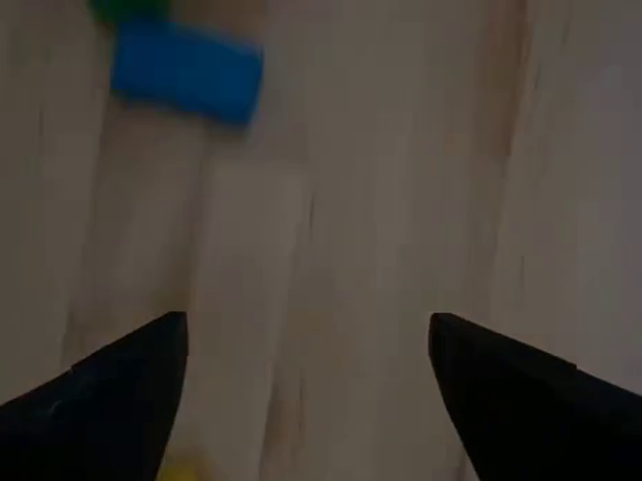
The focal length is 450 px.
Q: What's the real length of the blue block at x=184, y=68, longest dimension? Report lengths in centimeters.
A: 6.0 centimeters
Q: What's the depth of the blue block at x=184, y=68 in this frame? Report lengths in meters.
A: 0.186 meters
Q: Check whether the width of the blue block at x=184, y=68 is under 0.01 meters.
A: No
